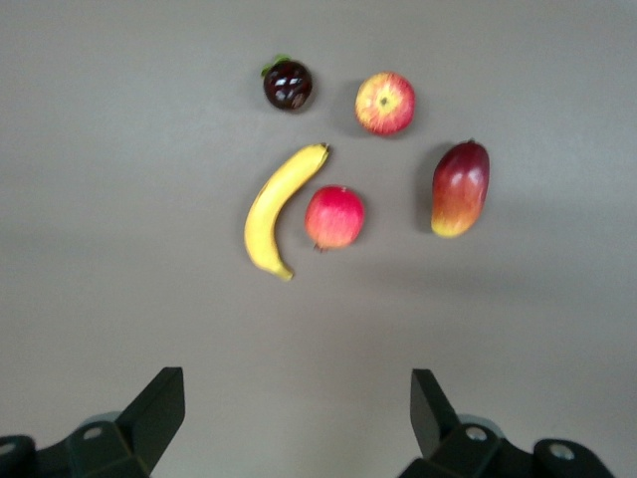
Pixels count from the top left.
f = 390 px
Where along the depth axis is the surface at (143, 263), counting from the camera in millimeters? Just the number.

562

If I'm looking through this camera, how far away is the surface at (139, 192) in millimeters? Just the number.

541

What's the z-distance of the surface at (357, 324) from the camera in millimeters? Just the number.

565

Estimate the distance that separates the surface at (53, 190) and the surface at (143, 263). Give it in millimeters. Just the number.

163

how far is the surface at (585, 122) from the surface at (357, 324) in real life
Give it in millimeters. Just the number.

404

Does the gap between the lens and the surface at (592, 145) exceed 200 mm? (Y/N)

Y

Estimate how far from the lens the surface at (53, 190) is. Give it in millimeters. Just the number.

547

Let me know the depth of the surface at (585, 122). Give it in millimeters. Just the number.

495

